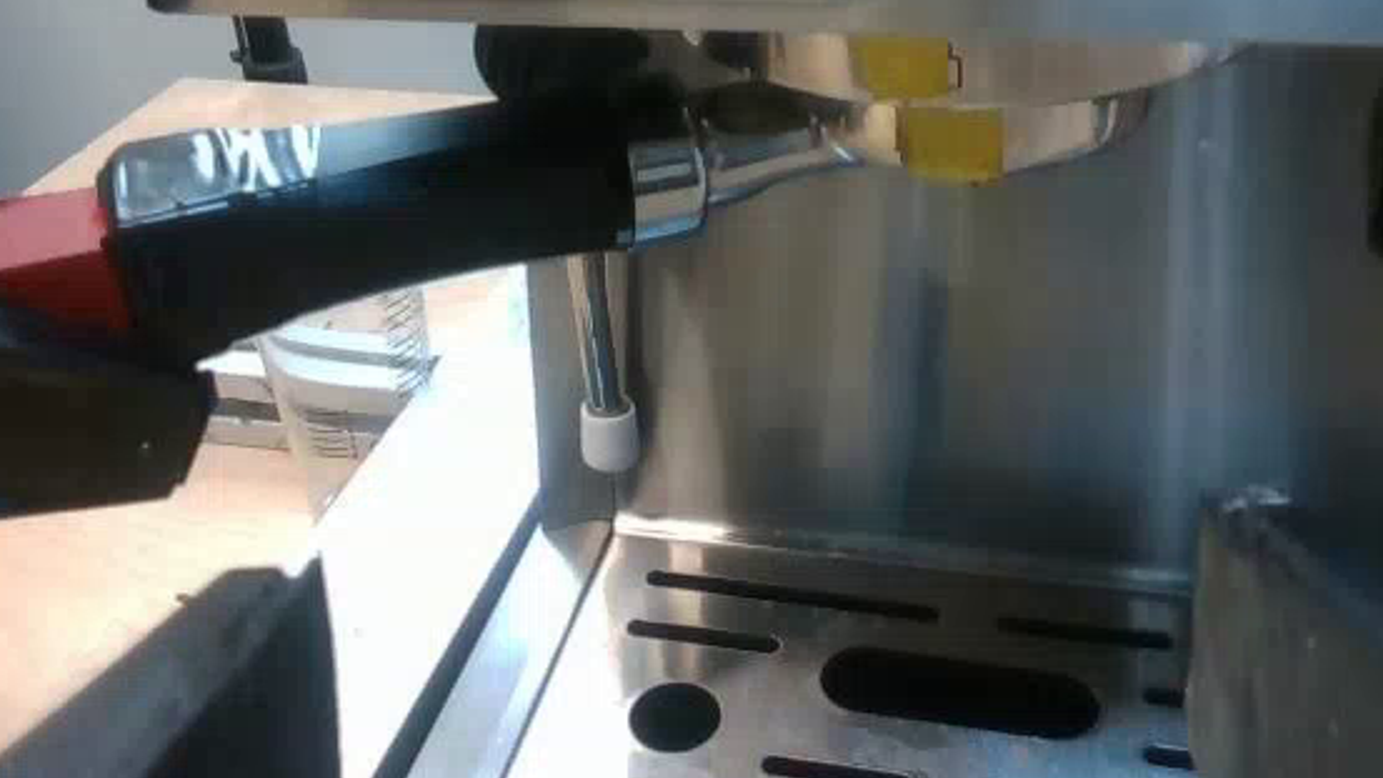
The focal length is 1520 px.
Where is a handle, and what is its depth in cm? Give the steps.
Position in the image: (243, 228)
Edges: (119, 260), (626, 159)
Size in the image = √((626 - 119)² + (260 - 159)²) = 517 px
True size ≈ 7.5 cm
Distance = focal length × true size / size in the image = 1520 × 7.5 / 517 = 22.1 cm
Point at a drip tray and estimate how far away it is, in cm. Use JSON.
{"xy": [761, 706], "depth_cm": 31.4}
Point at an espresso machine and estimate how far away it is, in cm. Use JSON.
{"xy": [1021, 431], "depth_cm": 32.8}
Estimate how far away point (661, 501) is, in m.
0.361
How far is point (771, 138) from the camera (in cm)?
25.0
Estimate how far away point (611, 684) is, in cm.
32.2
